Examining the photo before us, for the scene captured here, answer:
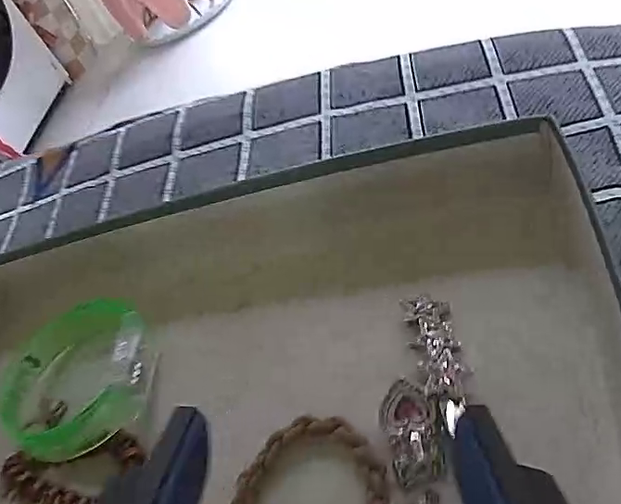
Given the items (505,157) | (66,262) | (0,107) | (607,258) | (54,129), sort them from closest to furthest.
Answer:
(607,258)
(505,157)
(66,262)
(0,107)
(54,129)

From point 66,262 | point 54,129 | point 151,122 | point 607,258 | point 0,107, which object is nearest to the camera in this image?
point 607,258

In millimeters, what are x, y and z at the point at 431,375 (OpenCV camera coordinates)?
(39, 40, 178)

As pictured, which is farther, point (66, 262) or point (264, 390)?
point (66, 262)

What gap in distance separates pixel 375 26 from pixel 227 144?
113.1cm

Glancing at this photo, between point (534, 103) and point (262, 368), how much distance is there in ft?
0.530

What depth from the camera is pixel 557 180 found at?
0.180m

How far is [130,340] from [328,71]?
0.173m

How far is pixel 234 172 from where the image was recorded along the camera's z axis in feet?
0.909

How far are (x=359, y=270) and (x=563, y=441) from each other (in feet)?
0.318

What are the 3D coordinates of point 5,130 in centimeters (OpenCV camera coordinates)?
(-88.0, -35.8, 145.3)

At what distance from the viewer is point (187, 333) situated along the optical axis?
0.734 ft

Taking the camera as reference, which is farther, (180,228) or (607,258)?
(180,228)

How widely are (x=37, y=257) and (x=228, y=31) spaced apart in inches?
56.18

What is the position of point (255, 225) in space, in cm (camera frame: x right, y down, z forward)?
(-2.1, -1.0, 22.1)

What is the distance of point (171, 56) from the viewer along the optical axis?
1566mm

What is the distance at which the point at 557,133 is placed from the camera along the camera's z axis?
17.6cm

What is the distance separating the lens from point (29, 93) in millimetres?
1546

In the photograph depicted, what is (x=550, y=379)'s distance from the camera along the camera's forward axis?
6.46 inches

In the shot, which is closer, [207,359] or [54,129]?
[207,359]

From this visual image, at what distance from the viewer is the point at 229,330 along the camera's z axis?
0.714 feet

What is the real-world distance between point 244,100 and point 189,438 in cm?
23.1

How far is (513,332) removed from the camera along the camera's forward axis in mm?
177
